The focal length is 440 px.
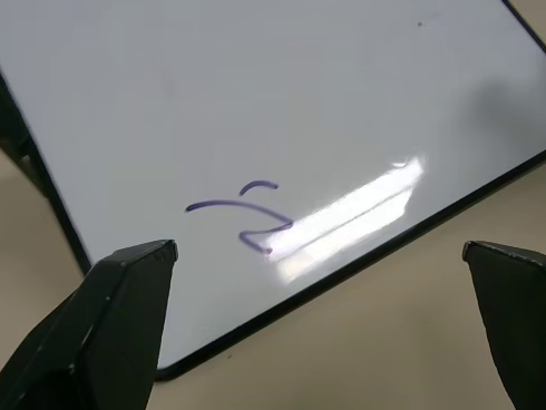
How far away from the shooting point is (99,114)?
19.2cm

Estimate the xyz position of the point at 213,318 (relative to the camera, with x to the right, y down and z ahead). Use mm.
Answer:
(-23, 44, 169)

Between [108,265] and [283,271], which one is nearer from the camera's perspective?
[108,265]

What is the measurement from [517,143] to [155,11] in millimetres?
202

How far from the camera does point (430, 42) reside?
24.8 cm

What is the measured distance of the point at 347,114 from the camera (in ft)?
0.714

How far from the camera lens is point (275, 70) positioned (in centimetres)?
21.8

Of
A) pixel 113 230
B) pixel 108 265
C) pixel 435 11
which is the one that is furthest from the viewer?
pixel 435 11

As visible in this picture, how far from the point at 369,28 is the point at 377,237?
12.1 centimetres

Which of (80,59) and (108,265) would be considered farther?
(80,59)

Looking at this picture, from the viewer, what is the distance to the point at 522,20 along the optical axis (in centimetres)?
27.3

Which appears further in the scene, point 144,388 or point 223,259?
point 223,259

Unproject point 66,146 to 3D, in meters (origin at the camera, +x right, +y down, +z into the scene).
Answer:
(-0.086, -0.024, 0.185)

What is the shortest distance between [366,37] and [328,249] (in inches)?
4.86

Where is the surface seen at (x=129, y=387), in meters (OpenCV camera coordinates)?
(-0.024, 0.031, 0.073)

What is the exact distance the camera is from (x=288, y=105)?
0.696ft

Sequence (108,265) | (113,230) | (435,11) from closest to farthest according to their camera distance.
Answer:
(108,265) < (113,230) < (435,11)

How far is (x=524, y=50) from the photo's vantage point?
0.865ft

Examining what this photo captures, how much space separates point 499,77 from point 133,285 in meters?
0.251

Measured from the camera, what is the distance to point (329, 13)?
0.783 ft

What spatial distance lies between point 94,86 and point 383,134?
0.137 meters

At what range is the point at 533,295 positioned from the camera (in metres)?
0.075

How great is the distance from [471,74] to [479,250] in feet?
0.605
